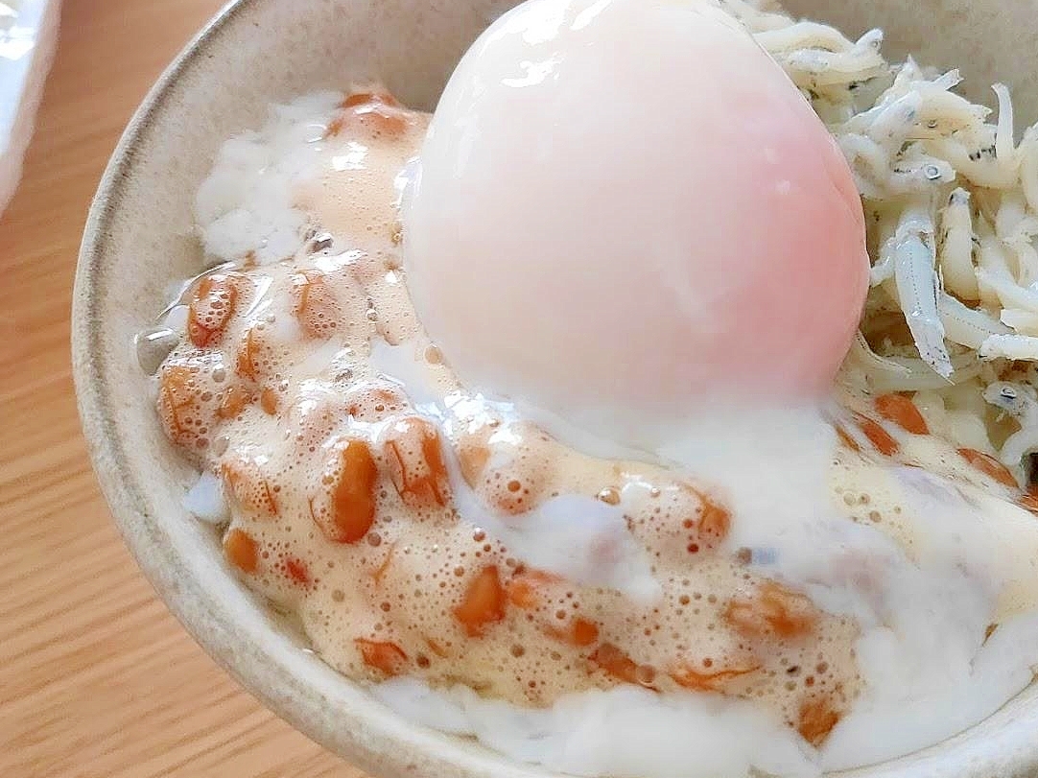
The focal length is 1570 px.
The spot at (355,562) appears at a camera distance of 6.0 inches.
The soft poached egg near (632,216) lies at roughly 6.2 inches from the camera.
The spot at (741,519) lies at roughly 6.0 inches from the camera.
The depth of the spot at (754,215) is 6.3 inches.
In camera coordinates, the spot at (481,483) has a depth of 6.0 inches.
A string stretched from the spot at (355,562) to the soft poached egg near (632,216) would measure 1.7 inches.
